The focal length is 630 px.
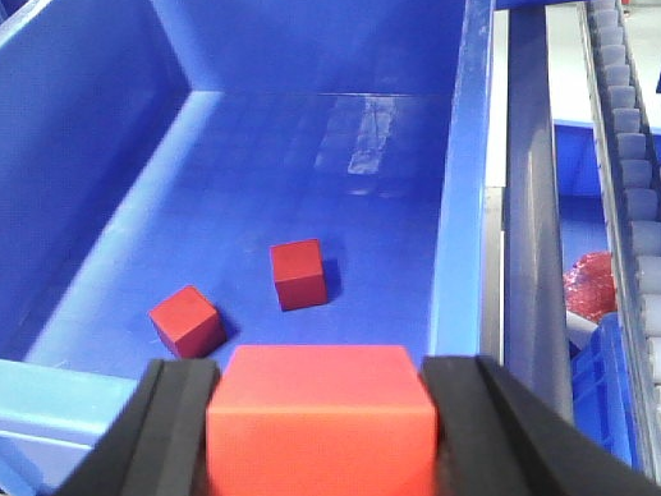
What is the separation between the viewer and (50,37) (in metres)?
0.48

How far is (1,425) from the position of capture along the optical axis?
0.23m

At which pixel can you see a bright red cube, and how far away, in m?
(318, 455), 0.093 m

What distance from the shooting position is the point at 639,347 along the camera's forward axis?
44.6 centimetres

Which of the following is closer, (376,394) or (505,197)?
(376,394)

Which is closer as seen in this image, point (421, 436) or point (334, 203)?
point (421, 436)

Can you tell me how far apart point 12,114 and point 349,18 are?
302mm

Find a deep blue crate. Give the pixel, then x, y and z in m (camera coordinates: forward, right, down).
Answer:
(35,197), at (0.482, -0.226, -0.039)

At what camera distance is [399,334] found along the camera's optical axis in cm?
44.3

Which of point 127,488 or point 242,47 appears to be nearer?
point 127,488

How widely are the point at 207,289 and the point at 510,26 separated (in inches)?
17.26

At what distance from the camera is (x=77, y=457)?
0.949ft

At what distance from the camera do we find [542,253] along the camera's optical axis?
47.0cm

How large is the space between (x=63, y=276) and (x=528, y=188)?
382 mm

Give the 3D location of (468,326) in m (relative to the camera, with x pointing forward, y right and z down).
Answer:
(0.242, 0.052, 0.030)

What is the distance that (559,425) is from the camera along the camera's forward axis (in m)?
0.09

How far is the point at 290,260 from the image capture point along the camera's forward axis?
451 mm

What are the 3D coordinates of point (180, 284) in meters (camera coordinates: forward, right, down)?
(0.492, -0.116, 0.028)

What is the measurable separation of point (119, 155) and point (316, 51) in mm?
213

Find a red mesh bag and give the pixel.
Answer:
[593,281]
